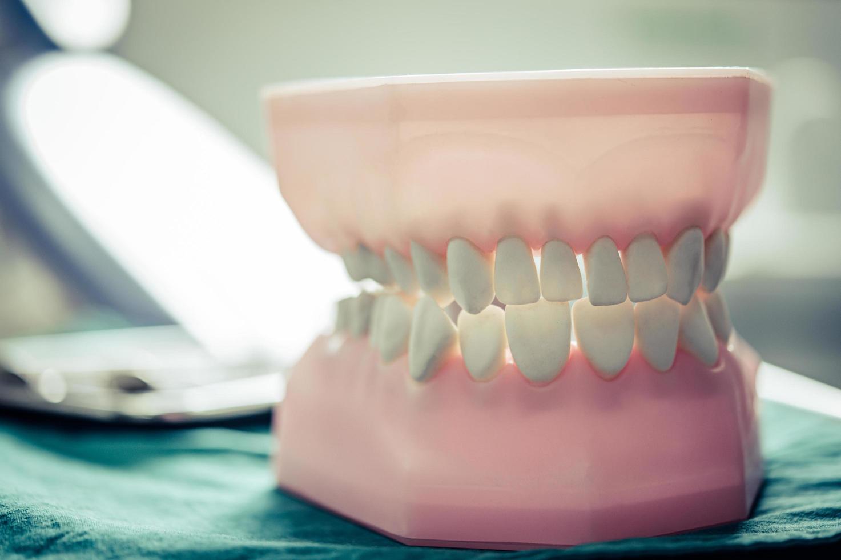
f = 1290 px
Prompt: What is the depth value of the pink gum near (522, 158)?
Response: 0.170 meters.

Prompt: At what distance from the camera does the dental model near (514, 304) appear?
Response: 0.176 meters.

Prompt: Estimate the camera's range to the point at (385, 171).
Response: 0.177 meters.

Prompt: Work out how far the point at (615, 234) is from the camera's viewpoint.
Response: 0.177 meters.

